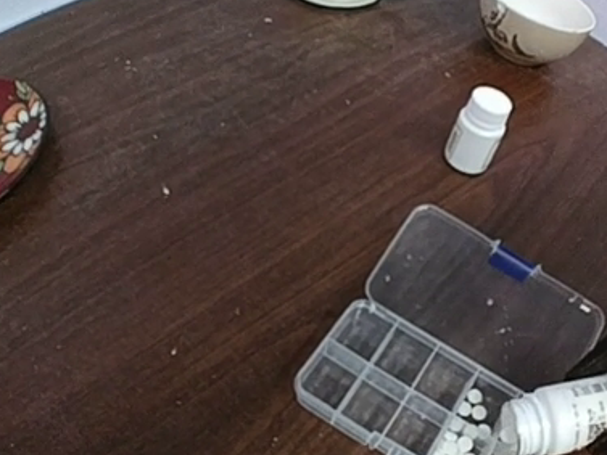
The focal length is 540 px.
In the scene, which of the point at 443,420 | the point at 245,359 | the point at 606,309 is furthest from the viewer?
the point at 606,309

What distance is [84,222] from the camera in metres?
0.325

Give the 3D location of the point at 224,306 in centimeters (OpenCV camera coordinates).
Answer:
(-4.4, 4.3, 29.7)

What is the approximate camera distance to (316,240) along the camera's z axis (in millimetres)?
330

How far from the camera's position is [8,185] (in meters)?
0.313

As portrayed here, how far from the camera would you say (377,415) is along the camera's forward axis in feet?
0.842

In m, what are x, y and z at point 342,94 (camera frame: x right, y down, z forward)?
(0.029, -0.106, 0.422)

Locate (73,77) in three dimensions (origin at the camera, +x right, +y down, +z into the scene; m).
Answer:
(-0.192, -0.124, 0.414)

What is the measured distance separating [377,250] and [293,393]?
0.106m

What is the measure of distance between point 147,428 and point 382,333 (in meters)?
0.132

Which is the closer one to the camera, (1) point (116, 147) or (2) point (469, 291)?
(2) point (469, 291)

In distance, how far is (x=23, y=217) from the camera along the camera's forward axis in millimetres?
324

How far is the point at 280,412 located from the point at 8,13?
1.562 feet

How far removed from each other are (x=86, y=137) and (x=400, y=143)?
9.03 inches

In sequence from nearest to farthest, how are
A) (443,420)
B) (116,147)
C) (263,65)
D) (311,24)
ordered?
(443,420)
(116,147)
(263,65)
(311,24)

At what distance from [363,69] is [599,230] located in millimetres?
233

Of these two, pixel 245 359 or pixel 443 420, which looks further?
pixel 245 359

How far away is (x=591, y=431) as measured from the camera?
19.7 centimetres

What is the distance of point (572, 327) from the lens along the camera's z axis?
303 mm

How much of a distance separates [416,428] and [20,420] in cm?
20.5

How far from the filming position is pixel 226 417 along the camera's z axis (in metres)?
0.258

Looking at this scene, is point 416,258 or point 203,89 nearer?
point 416,258

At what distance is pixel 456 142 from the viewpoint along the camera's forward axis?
14.45 inches
